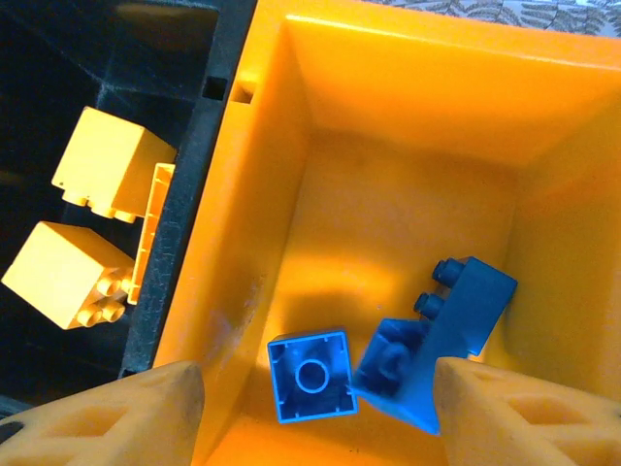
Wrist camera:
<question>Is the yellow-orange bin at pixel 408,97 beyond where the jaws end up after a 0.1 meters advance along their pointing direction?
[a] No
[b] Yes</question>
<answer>a</answer>
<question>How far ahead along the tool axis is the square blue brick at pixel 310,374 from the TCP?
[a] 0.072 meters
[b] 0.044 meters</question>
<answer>b</answer>
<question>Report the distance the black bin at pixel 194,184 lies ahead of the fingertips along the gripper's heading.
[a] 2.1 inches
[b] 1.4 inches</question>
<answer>b</answer>
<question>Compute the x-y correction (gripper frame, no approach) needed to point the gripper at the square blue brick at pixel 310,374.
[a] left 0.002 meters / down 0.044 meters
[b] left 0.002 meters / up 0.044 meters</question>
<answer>a</answer>
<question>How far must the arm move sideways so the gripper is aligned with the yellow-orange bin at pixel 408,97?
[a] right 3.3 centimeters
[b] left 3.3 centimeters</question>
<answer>a</answer>
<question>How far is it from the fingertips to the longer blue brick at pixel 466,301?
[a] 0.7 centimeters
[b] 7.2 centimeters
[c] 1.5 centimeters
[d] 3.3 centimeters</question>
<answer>b</answer>
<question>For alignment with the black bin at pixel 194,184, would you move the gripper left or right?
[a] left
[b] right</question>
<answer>a</answer>
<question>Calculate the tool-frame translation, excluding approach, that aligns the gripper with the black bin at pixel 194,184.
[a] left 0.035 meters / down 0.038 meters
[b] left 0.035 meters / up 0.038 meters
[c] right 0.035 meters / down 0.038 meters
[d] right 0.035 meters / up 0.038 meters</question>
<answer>b</answer>
